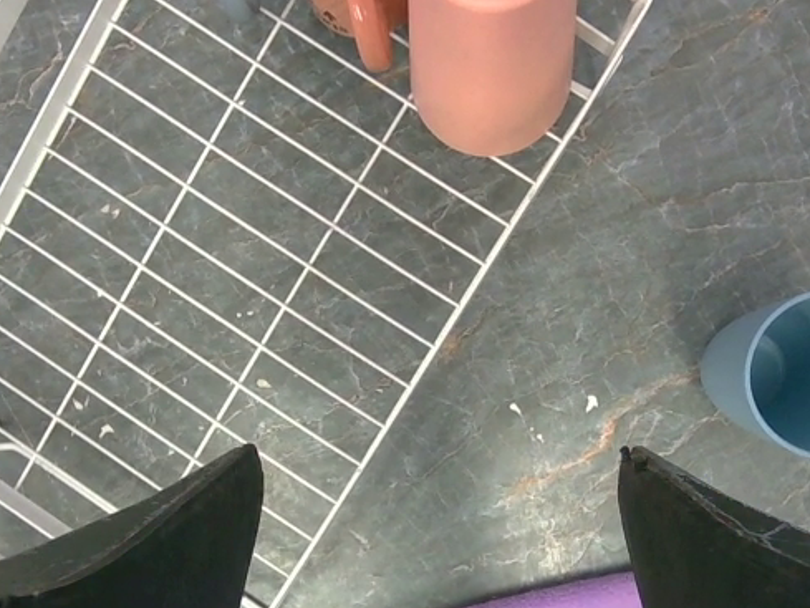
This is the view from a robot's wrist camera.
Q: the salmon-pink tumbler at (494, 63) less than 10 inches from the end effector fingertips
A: yes
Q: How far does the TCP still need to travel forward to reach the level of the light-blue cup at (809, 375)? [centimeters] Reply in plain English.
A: The along-axis distance from the fingertips to the light-blue cup at (809, 375) works out to 16.1 centimeters.
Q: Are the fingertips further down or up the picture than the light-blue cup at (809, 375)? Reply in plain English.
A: In the picture, the fingertips appear further down.
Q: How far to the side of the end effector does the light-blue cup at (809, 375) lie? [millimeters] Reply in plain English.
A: Laterally, the light-blue cup at (809, 375) lies away from the gripper tips by 213 millimeters to the right.
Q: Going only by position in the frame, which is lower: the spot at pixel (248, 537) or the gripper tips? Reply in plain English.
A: In the frame, the spot at pixel (248, 537) appears lower than the gripper tips.
